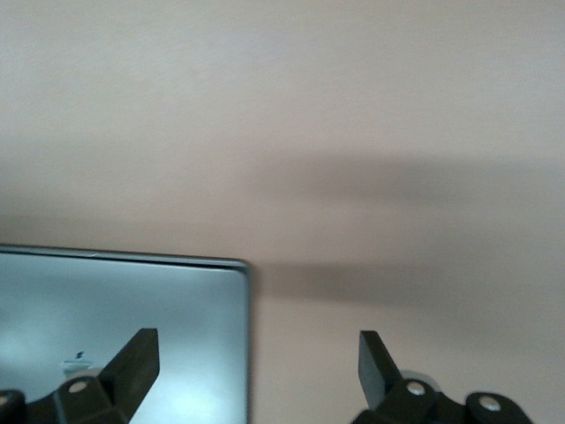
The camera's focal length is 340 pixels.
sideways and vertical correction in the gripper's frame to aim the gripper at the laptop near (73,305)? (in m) Shift 0.167 metres to the left and 0.032 metres down.
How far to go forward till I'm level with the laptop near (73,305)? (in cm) Looks like 12.2 centimetres.
